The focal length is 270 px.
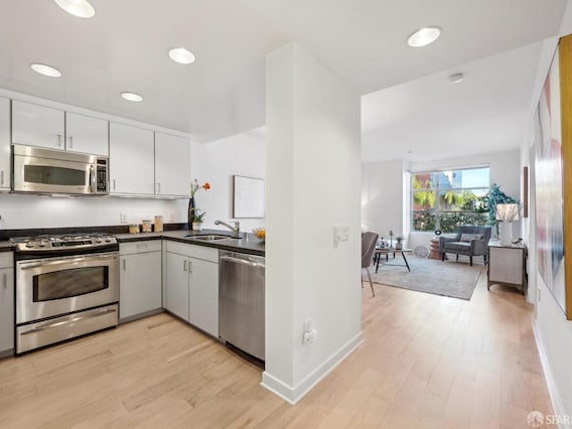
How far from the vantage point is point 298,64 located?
1.77m

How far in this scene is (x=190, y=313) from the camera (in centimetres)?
271

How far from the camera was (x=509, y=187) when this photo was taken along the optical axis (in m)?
6.43

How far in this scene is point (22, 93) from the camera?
2399 mm

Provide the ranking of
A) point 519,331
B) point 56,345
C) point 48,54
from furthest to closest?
point 519,331 → point 56,345 → point 48,54

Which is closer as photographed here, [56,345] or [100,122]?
[56,345]

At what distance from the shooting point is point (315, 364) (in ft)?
6.38

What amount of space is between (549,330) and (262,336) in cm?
206

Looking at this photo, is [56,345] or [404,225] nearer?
[56,345]

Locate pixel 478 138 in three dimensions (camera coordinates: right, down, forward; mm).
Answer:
(3618, -1433, 5323)

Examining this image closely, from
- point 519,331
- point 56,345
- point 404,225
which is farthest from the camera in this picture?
point 404,225

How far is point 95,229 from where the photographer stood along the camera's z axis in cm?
312

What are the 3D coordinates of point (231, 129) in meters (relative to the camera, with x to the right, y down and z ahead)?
(-0.74, -1.13, 3.59)

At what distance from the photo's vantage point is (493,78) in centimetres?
287

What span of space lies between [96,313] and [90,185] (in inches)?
51.4

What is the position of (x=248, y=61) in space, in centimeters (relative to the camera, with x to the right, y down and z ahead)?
(-28, -113, 200)

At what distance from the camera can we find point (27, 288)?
2.18 metres

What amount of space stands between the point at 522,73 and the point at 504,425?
9.87 ft

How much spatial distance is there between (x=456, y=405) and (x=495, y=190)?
239 inches

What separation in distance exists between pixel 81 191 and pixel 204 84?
1.72 m

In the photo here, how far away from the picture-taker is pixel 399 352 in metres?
2.36

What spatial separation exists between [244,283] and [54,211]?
2.36 meters

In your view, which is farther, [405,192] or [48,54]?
[405,192]
